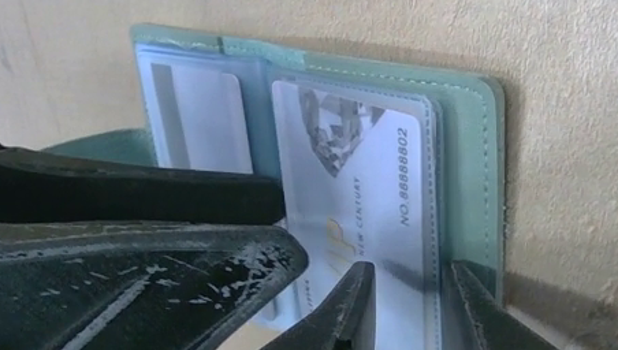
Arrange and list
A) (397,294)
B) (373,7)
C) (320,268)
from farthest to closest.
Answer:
(320,268)
(397,294)
(373,7)

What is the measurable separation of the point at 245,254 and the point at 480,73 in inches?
2.63

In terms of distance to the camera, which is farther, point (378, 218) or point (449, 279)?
point (378, 218)

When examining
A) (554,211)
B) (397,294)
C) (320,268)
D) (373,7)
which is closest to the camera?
(554,211)

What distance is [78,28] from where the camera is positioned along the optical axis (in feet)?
0.902

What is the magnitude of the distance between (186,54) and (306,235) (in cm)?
6.9

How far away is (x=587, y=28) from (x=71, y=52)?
24.3cm

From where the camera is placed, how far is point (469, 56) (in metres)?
0.128

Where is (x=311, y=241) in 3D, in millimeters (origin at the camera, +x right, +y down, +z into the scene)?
(1, 20, 184)

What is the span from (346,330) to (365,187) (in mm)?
63

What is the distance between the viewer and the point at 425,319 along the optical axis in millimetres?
161

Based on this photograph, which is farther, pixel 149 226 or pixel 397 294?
pixel 397 294

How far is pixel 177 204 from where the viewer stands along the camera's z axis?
7.14 inches

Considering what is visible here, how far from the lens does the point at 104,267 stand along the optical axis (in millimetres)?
135

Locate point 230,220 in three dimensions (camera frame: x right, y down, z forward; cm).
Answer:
(-2.3, 1.4, 18.4)

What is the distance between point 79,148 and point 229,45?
0.298 ft

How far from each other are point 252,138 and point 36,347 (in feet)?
0.267

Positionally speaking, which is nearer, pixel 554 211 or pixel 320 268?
pixel 554 211

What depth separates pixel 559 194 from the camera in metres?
0.120

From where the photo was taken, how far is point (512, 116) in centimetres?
12.4

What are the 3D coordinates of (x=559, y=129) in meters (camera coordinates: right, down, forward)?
(0.051, -0.010, 0.115)

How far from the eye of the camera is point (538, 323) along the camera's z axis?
13.4 cm

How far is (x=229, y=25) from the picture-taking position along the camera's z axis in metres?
0.192
